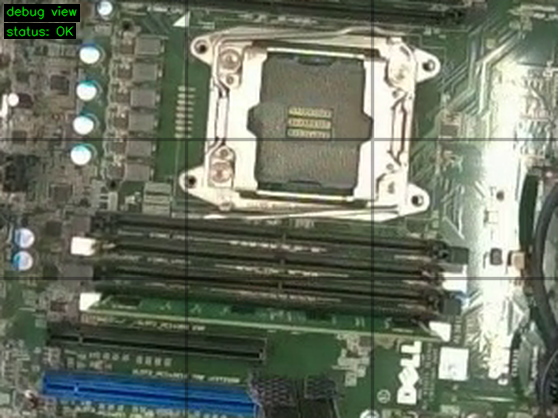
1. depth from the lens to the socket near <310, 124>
30.2 centimetres
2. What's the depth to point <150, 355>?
31.3 centimetres
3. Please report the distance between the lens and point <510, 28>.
30.1 centimetres
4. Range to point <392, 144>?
30.2 centimetres
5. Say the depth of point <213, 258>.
30.8 centimetres
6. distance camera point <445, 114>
30.4 centimetres
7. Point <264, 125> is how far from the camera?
30.1 centimetres
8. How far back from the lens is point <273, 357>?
31.4 centimetres
